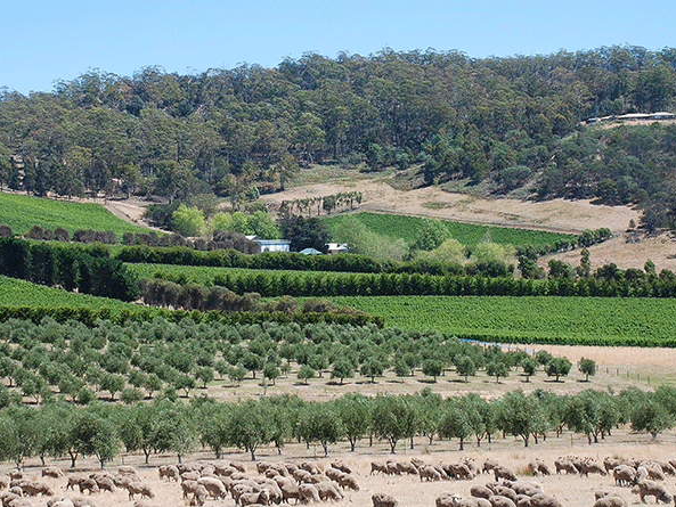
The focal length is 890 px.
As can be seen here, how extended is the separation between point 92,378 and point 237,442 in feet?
58.0

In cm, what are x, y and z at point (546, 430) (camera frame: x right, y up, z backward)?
(959, -813, -4119)

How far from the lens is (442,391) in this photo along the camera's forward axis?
57.6 metres

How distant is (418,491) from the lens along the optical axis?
29.4m

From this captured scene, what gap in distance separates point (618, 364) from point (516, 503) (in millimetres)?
49957

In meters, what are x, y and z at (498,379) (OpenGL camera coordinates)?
(11.43, -9.01, -63.65)

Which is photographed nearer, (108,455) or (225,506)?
(225,506)

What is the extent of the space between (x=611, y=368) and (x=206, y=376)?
1324 inches

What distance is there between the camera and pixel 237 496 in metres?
27.3

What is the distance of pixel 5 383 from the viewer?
53095 millimetres

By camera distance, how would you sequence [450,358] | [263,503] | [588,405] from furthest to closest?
[450,358], [588,405], [263,503]

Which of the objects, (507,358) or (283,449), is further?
(507,358)

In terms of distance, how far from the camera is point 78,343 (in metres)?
62.5

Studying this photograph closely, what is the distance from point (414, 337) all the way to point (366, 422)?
3810 cm

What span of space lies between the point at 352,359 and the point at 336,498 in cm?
3525

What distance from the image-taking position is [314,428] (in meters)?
38.0

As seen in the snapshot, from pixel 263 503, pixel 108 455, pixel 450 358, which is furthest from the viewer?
pixel 450 358

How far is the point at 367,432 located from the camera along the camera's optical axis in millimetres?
40384

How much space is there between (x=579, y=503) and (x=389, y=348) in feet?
135

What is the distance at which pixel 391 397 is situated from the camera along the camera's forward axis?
4197 cm

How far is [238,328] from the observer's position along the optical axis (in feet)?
241

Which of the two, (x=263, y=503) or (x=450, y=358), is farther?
(x=450, y=358)

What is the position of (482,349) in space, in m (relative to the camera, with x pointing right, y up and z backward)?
(11.47, -7.60, -70.90)
